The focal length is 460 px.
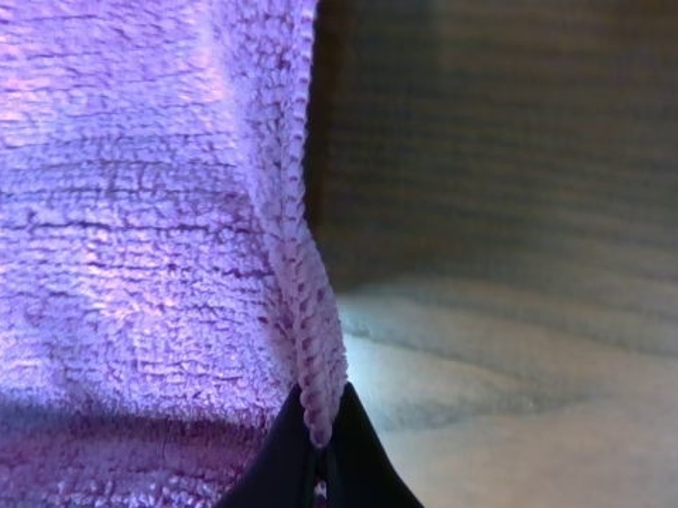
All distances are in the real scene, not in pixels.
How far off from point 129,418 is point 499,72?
0.455 ft

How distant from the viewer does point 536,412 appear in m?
0.128

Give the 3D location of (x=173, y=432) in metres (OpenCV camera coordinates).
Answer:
(-0.050, 0.053, 0.135)

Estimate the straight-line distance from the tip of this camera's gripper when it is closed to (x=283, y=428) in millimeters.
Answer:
24

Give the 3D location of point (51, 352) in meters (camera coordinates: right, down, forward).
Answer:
(-0.086, 0.029, 0.132)

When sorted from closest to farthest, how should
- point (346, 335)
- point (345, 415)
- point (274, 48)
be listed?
1. point (345, 415)
2. point (274, 48)
3. point (346, 335)

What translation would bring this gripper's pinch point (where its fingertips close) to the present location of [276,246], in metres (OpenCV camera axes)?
(-0.012, -0.036, 0.018)

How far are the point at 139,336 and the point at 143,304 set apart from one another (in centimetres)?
1.1

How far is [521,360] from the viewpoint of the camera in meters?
0.124

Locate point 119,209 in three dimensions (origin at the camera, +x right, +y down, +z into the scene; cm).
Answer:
(-5.7, -1.2, 11.7)

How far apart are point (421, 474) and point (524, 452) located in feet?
0.099

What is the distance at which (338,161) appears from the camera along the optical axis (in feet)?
0.367

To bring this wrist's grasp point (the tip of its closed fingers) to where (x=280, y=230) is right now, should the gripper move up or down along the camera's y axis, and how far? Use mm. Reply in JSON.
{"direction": "up", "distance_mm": 40}

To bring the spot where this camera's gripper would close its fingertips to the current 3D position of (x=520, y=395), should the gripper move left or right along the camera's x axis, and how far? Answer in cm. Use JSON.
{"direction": "right", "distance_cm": 5.4}

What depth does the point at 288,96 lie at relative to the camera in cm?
10.4

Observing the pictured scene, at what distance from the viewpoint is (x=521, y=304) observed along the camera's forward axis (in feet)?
0.391

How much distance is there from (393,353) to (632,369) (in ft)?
0.204

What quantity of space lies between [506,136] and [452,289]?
0.040 metres

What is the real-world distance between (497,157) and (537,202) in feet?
0.048

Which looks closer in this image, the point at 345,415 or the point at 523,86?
the point at 345,415

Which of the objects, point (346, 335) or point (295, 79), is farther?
point (346, 335)

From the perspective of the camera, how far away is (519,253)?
11.5cm

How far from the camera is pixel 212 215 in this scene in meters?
0.115

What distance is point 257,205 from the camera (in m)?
0.113

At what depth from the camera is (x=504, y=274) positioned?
11.7 centimetres

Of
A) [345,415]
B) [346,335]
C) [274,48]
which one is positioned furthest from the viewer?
[346,335]

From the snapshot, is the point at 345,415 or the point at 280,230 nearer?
the point at 345,415
